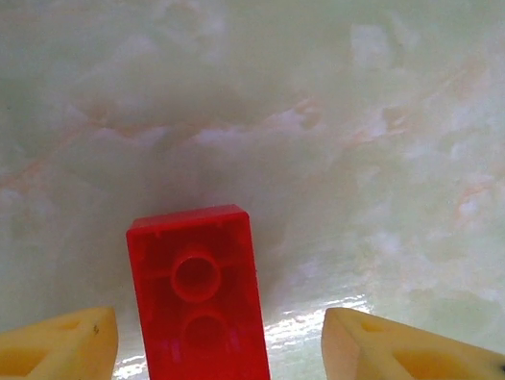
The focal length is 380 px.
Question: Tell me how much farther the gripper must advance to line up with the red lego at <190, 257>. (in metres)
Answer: Roughly 0.007 metres

